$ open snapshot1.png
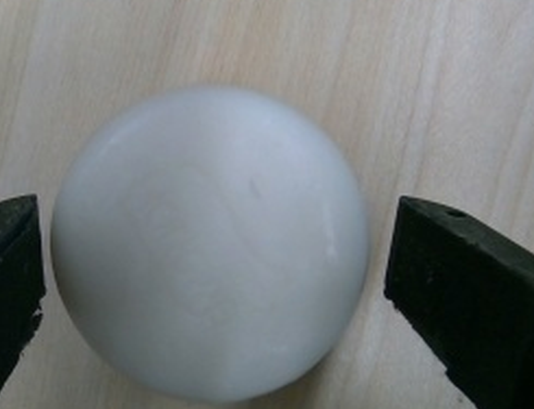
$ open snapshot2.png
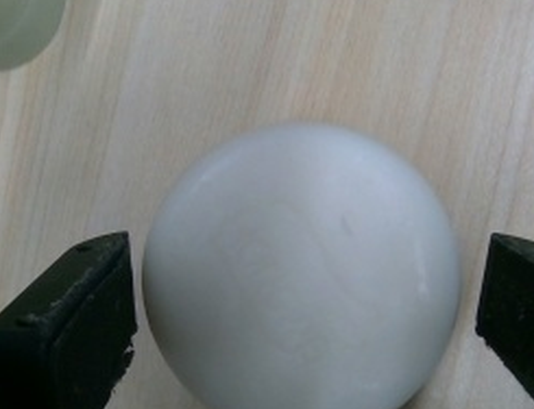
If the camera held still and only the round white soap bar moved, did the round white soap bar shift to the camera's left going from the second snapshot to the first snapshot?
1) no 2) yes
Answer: 2) yes
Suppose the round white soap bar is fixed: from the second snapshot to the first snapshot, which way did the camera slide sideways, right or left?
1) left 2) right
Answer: 2) right
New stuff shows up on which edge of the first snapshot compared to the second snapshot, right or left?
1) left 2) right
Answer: 2) right
